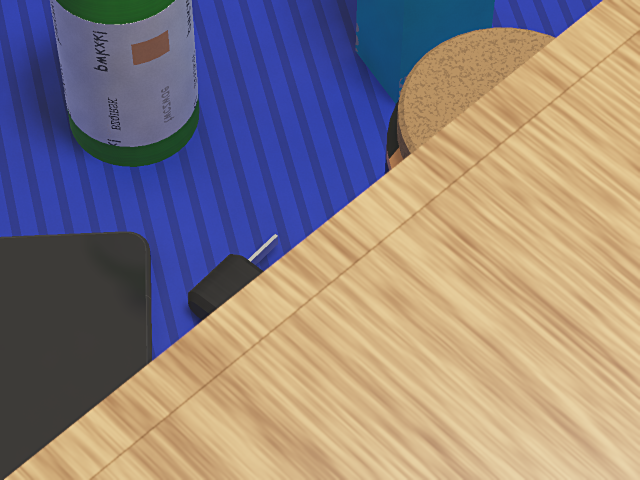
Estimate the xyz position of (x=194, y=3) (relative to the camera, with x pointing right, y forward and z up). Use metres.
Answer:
(-0.058, 0.948, 0.110)

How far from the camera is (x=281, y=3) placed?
948 millimetres

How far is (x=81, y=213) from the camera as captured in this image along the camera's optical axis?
0.882 m

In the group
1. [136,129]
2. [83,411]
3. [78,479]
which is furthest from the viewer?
[136,129]

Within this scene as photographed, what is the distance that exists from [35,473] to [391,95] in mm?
583

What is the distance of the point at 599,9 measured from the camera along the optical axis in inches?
15.93

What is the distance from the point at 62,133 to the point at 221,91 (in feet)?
0.243

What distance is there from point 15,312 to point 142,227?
70 millimetres

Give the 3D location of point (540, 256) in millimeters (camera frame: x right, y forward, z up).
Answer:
(40, 373, -3)

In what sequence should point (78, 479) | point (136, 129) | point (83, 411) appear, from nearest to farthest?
point (78, 479) → point (83, 411) → point (136, 129)

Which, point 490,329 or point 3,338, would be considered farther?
point 3,338

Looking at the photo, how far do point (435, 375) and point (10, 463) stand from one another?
474mm

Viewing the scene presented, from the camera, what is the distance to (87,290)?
851 mm

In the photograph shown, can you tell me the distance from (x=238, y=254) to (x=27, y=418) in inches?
4.66

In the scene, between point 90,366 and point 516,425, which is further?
point 90,366

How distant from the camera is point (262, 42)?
935mm

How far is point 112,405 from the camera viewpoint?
0.354 metres

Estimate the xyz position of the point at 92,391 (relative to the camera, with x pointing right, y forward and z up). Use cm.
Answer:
(-9.2, 82.4, -6.1)

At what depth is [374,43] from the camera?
2.973 ft

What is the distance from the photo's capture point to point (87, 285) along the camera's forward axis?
852mm

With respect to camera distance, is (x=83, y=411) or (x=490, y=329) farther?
(x=83, y=411)

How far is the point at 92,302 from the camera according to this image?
84.7cm

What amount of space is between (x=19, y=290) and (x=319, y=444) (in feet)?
1.691
